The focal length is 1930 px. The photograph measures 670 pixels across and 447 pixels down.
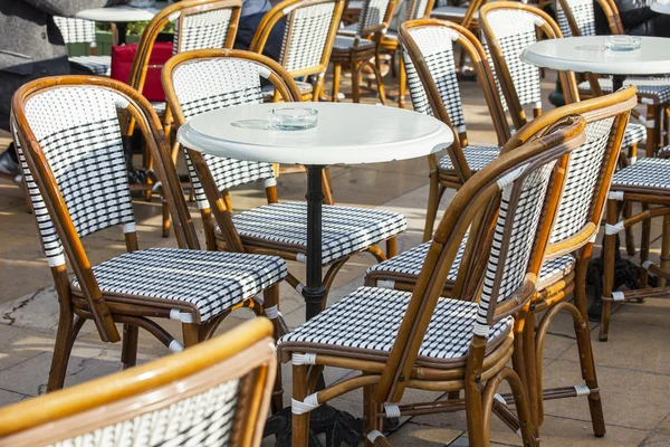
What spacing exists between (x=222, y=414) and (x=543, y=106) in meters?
12.1

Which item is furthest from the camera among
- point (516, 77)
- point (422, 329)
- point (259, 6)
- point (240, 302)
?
point (259, 6)

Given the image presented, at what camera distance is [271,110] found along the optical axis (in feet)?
16.6

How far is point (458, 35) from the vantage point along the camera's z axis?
23.8 ft

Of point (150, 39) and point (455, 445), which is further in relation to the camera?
point (150, 39)

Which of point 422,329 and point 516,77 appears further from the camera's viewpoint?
point 516,77

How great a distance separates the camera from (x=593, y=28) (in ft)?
31.7

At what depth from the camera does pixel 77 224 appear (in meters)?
5.05

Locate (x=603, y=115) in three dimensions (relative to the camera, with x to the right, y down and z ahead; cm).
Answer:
(61, -25, 441)

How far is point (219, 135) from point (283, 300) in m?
2.52

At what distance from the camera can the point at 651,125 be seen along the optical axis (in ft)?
29.4

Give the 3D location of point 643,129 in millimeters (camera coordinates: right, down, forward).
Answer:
(1301, -397, 8132)

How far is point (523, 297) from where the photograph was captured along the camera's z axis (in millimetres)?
4103

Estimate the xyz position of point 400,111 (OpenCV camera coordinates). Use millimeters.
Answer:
(188, -323, 5557)

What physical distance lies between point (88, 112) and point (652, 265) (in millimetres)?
2649

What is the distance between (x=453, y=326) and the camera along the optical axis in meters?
4.23

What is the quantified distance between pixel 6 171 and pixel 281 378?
365cm

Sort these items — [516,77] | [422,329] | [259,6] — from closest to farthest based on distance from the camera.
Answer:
[422,329] → [516,77] → [259,6]

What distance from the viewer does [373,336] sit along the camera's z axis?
4124 millimetres

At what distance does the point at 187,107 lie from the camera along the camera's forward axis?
228 inches

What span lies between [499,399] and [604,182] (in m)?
0.61

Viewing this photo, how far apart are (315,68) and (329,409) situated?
4440 mm

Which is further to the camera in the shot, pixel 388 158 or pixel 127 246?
pixel 127 246
